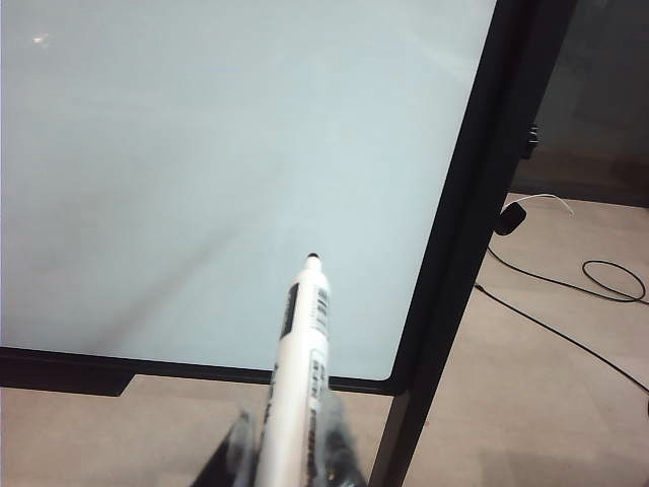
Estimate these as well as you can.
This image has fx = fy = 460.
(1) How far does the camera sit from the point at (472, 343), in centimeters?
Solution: 145.6 cm, roughly.
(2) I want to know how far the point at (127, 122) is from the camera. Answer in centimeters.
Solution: The point at (127, 122) sits about 27.8 cm away.
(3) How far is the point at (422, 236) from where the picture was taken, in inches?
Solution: Somewhere near 12.4 in.
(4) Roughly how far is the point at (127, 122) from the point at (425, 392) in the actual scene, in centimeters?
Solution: Just about 29.3 cm.
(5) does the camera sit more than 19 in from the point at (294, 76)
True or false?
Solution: false
